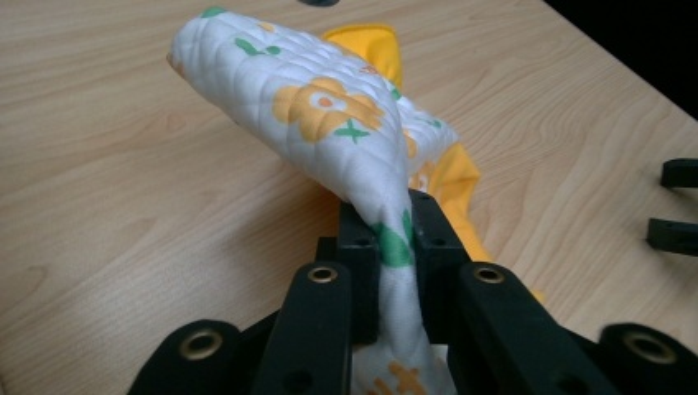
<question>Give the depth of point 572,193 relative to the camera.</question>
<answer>26.3 centimetres.</answer>
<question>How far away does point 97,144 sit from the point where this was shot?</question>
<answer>20.6 centimetres.</answer>
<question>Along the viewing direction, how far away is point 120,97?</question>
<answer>22.4 centimetres.</answer>
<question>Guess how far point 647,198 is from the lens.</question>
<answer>27.8 centimetres.</answer>
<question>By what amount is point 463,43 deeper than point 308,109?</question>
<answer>23.5 centimetres.</answer>
